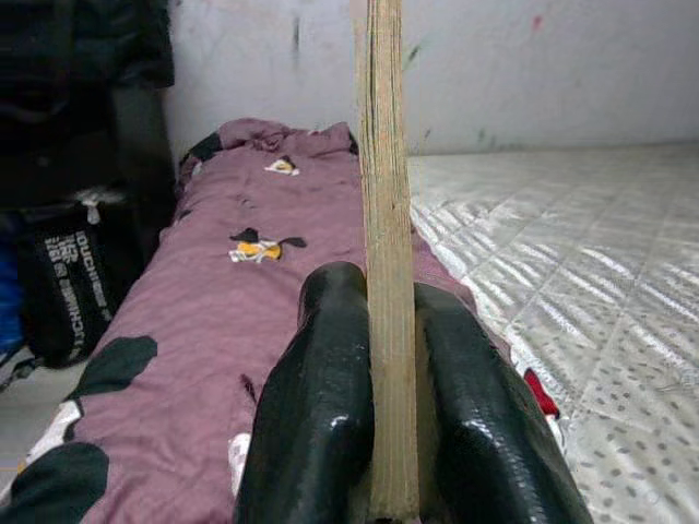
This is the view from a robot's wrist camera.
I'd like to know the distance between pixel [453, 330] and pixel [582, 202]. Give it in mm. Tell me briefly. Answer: distance from pixel [453, 330] to pixel [582, 202] is roughly 978 millimeters
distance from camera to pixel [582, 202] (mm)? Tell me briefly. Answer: Seen from the camera, pixel [582, 202] lies at a depth of 918 millimeters.
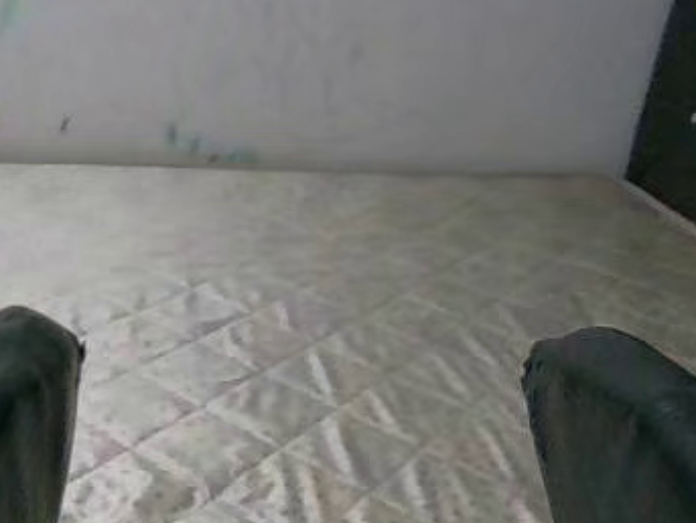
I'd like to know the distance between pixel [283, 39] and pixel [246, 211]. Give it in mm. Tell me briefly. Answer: distance from pixel [283, 39] to pixel [246, 211] is roughly 324 millimeters
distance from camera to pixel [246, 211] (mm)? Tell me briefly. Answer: Seen from the camera, pixel [246, 211] lies at a depth of 1283 millimeters.
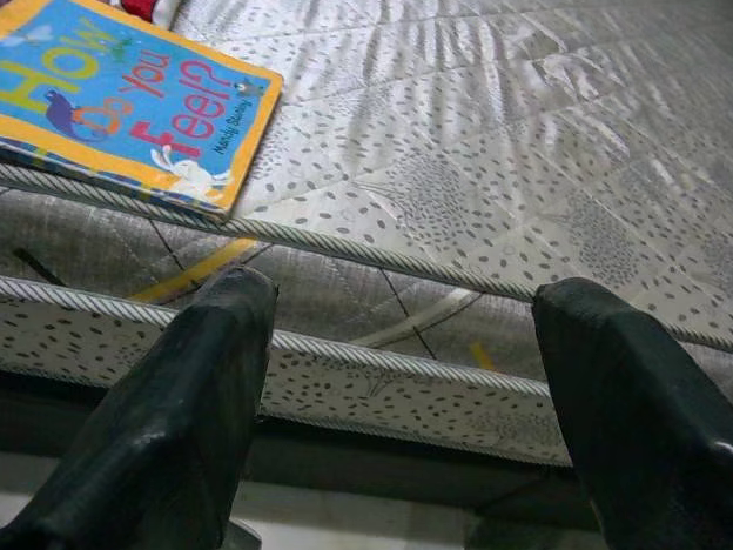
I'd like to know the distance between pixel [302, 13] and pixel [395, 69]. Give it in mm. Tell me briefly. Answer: distance from pixel [302, 13] to pixel [395, 69] is roughly 121 millimeters
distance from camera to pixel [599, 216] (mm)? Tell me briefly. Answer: Seen from the camera, pixel [599, 216] lies at a depth of 423 millimeters.
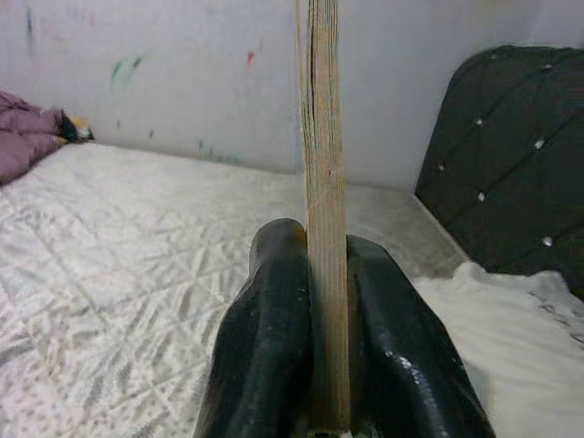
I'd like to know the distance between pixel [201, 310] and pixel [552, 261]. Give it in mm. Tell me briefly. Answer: distance from pixel [201, 310] to pixel [552, 261] is roughly 711 millimeters
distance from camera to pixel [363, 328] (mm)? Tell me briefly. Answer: Seen from the camera, pixel [363, 328] lies at a depth of 62 millimeters.
